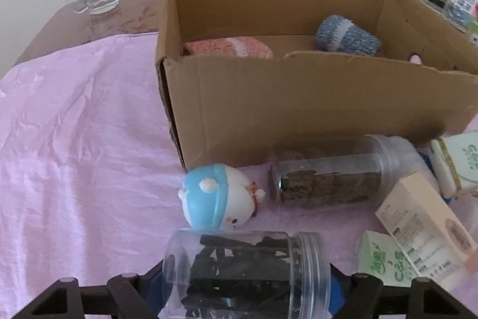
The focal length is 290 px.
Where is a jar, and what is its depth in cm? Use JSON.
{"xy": [225, 282], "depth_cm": 11.0}
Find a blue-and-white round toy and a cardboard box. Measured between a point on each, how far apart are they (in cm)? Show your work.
Blue-and-white round toy: pixel (218, 197), depth ≈ 16.4 cm
Cardboard box: pixel (425, 229), depth ≈ 14.7 cm
Gap in the image plane ≈ 12.7 cm
Depth gap = 16.4 - 14.7 = 1.7 cm
Straight-line distance = sqrt(gap in the image plane^2 + depth gap^2) = sqrt(12.7^2 + 1.7^2) = 12.8 cm
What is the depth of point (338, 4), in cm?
29.9
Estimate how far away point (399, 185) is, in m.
0.16
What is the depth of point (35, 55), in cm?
33.9
